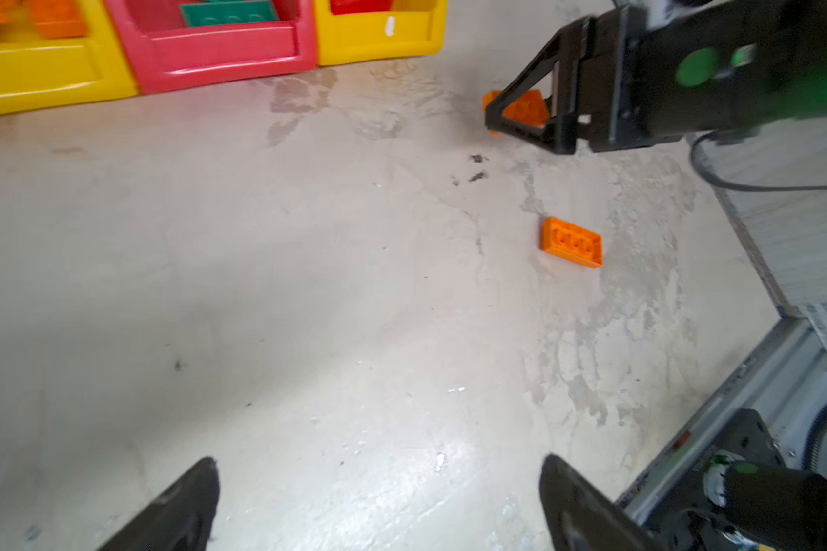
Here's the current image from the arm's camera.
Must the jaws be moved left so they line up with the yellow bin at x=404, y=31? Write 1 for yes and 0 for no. 0
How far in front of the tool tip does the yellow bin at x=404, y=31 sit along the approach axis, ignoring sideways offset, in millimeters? The axial distance from the jaws to the yellow bin at x=404, y=31 is 269 millimeters.
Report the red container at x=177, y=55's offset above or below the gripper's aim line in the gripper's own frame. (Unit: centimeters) For the arm to point straight at the red container at x=177, y=55, its up/down shift in the gripper's frame is 11.4 centimeters up.
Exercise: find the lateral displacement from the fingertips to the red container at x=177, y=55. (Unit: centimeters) The lateral offset of the red container at x=177, y=55 from the gripper fingertips is 12.2 centimeters left.
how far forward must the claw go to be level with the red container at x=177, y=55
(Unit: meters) Projected onto the approach axis, the distance from the fingertips to the red container at x=177, y=55 comes to 0.182 meters.
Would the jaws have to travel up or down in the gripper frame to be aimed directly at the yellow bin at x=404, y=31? To aim directly at the yellow bin at x=404, y=31, the end effector must shift, in its own frame, up.
